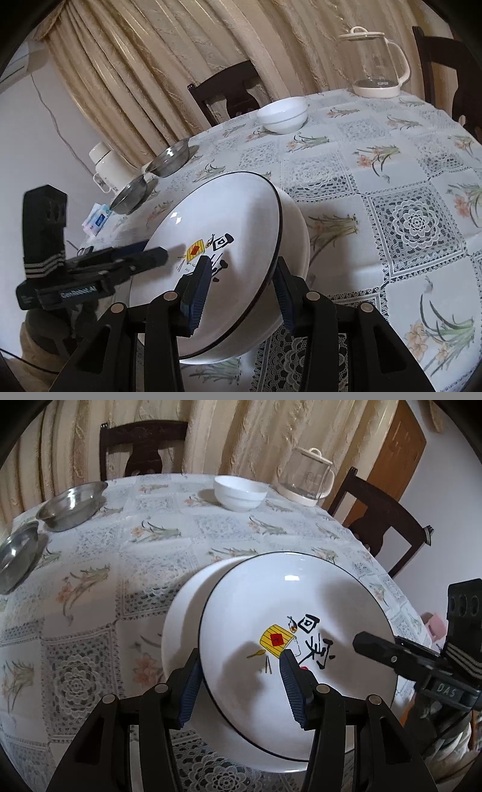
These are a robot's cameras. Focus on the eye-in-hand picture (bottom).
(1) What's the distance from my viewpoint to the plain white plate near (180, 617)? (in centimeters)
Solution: 13.1 centimeters
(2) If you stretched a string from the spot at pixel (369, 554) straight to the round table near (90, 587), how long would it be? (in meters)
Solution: 0.628 meters
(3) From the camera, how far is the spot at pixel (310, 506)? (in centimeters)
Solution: 52.4 centimeters
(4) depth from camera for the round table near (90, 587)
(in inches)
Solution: 6.3 inches
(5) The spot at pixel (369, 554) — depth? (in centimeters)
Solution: 43.9 centimeters
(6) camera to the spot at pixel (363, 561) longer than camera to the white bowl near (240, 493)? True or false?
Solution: true
